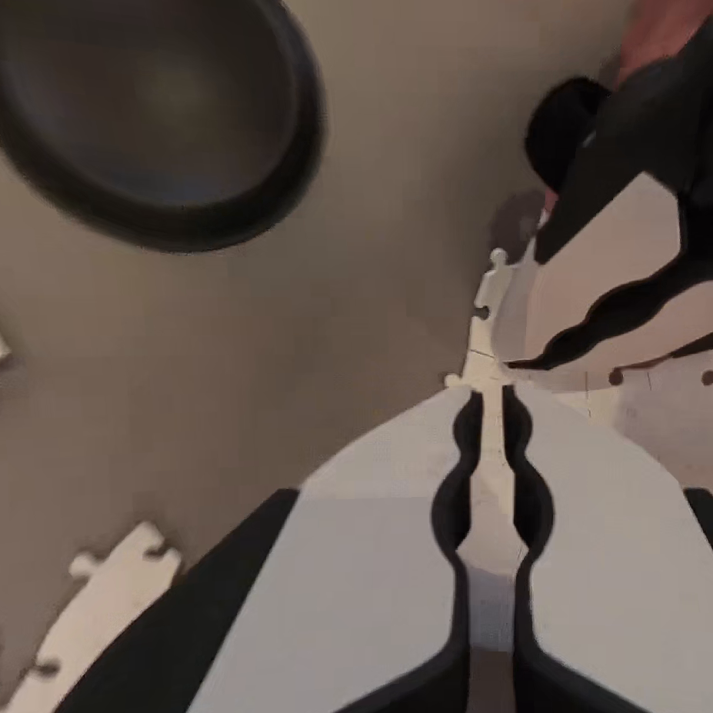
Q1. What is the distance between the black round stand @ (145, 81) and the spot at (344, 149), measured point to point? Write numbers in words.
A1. Two inches

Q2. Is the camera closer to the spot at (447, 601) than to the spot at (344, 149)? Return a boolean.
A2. True

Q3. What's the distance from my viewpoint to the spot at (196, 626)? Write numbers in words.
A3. Three inches

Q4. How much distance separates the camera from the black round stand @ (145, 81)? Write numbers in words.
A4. Eight inches

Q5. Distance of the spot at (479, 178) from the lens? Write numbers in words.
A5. Nine inches

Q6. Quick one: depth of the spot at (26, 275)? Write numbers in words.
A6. Eight inches

